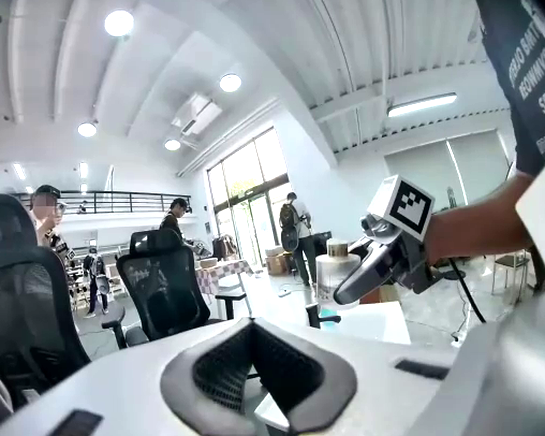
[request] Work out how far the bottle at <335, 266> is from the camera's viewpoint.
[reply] approx. 0.22 meters
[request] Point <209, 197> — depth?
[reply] approx. 6.06 meters
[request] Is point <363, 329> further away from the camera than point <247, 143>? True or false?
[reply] false
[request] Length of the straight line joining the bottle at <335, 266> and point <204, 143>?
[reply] approx. 6.49 meters
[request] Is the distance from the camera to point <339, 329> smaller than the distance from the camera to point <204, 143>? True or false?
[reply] true
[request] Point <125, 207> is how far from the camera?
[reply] approx. 4.32 meters
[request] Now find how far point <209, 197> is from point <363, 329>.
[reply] approx. 6.31 meters
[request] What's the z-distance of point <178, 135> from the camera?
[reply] approx. 5.04 meters
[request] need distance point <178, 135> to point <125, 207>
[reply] approx. 3.16 meters
